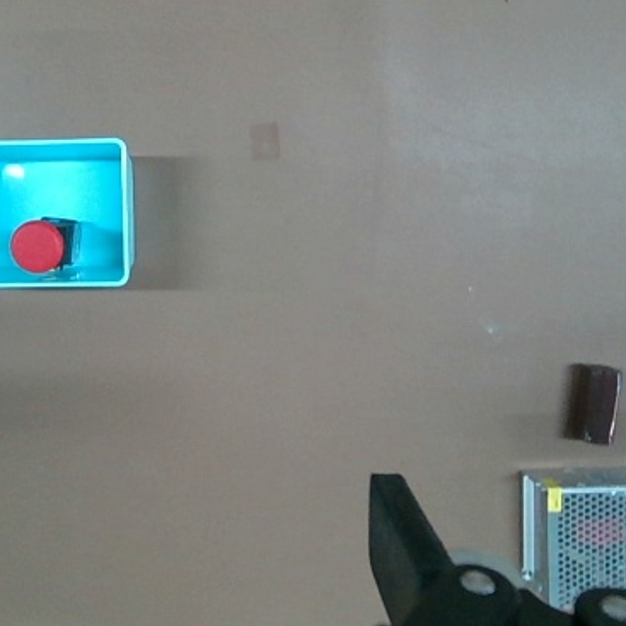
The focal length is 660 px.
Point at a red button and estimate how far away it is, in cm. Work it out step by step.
Location: (38, 239)
Edge pixels: (11, 246), (63, 246)
Size in the image = 63 - 11 = 52 px
Physical size ~ 3.8 cm
Depth = focal length * physical size / size in the image = 660 * 3.8 / 52 = 48.2 cm
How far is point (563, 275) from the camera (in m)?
0.540
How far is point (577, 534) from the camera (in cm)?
52.0
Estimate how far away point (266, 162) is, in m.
0.541
